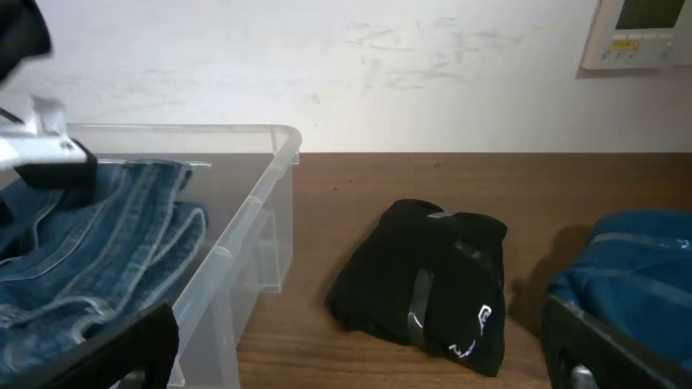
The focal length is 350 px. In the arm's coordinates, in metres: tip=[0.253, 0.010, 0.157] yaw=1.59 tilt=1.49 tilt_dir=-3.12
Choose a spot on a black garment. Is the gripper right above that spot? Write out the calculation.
Black garment: pixel (418, 239)
Going straight down, the gripper lands: below the picture
Error right in the picture ≈ 0.066 m
Error up in the picture ≈ 0.194 m
Picture right, in the arm's axes = (cos(yaw), sin(yaw)) = (cos(1.59), sin(1.59)) = (-0.019, 1.000)
Picture up, in the arm's axes = (-sin(yaw), cos(yaw)) = (-1.000, -0.019)
Move = error right · picture right + error up · picture up = 0.066 · (-0.019, 1.000) + 0.194 · (-1.000, -0.019) = (-0.195, 0.062) m
Goal = tip + move = (0.253, 0.010) + (-0.195, 0.062) = (0.058, 0.072) m
Distance to move = √((-0.195)² + 0.062²) = 0.205 m
Lined up (within 0.02 m)? 0.205 ≥ 0.02, so no
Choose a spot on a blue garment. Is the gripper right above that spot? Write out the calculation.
Blue garment: pixel (625, 282)
Going straight down, the gripper lands: below the picture
Error right in the picture ≈ 0.214 m
Error up in the picture ≈ 0.135 m
Picture right, in the arm's axes = (cos(yaw), sin(yaw)) = (cos(1.59), sin(1.59)) = (-0.019, 1.000)
Picture up, in the arm's axes = (-sin(yaw), cos(yaw)) = (-1.000, -0.019)
Move = error right · picture right + error up · picture up = 0.214 · (-0.019, 1.000) + 0.135 · (-1.000, -0.019) = (-0.139, 0.211) m
Goal = tip + move = (0.253, 0.010) + (-0.139, 0.211) = (0.114, 0.221) m
Distance to move = √((-0.139)² + 0.211²) = 0.253 m
Lined up (within 0.02 m)? 0.253 ≥ 0.02, so no
